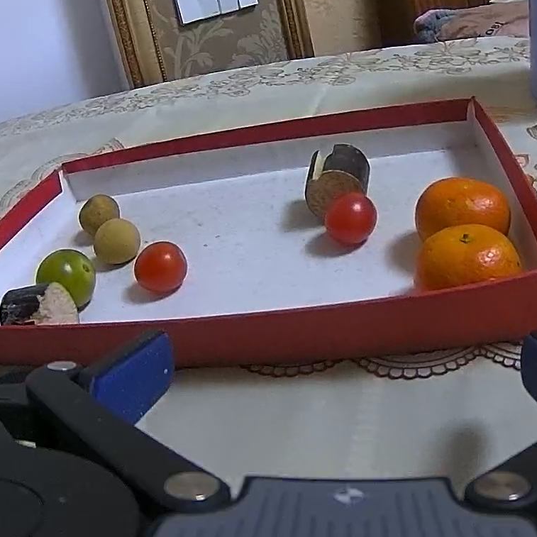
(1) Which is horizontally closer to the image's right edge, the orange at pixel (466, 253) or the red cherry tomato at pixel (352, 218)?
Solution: the orange
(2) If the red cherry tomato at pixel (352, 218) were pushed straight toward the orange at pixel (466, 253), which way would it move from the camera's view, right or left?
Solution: right
